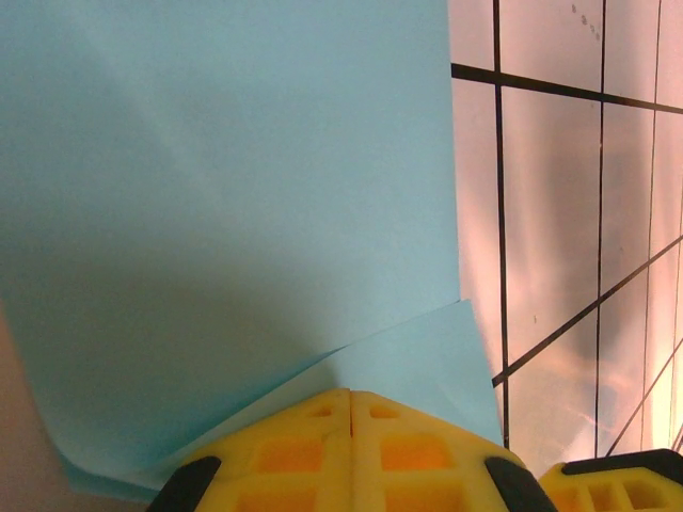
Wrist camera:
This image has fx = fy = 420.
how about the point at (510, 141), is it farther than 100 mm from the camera Yes
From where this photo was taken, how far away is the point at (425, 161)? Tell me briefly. It's about 110 mm away.
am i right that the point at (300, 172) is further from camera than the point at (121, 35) Yes
